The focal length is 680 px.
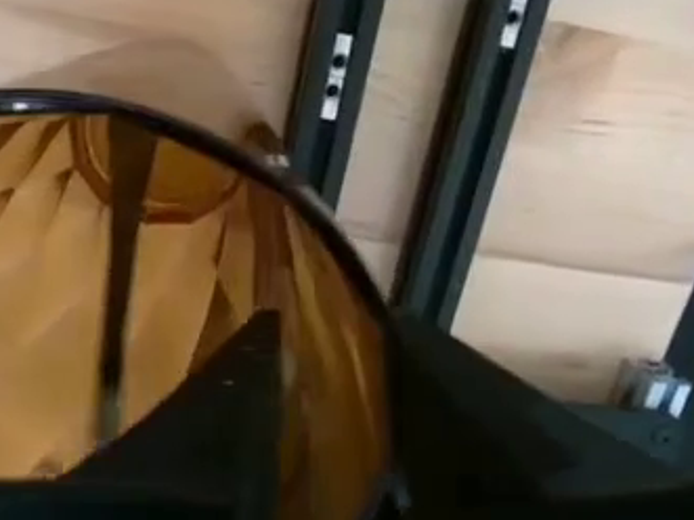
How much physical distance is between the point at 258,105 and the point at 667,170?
165 millimetres

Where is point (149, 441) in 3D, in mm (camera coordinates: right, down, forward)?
(-19, 17, 64)

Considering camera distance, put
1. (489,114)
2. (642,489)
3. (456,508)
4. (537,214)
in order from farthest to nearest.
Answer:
(537,214), (489,114), (456,508), (642,489)

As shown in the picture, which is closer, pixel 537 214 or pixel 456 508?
pixel 456 508

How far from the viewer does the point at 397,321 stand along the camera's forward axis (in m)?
0.103

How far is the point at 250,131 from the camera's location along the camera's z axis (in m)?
0.238

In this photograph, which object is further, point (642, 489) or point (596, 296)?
point (596, 296)

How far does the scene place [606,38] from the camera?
0.831 ft

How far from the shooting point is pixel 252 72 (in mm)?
231

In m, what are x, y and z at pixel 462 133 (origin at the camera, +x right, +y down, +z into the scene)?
(0.039, -0.044, 0.238)

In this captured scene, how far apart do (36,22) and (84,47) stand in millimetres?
17

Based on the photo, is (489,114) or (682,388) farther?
(682,388)

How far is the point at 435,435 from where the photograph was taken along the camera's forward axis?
85 mm

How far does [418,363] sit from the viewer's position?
8.9 centimetres

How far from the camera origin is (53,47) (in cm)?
21.2

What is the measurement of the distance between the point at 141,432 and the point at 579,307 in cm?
25.9

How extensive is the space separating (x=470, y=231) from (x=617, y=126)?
7.2cm

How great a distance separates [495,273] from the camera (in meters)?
0.283

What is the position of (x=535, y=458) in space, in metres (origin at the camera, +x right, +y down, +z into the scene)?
(0.017, 0.018, 0.065)

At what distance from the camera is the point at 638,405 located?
30.7 cm

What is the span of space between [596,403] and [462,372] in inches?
10.09

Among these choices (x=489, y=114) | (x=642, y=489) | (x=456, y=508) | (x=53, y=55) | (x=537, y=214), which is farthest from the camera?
(x=537, y=214)

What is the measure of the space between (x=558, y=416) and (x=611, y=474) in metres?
0.012
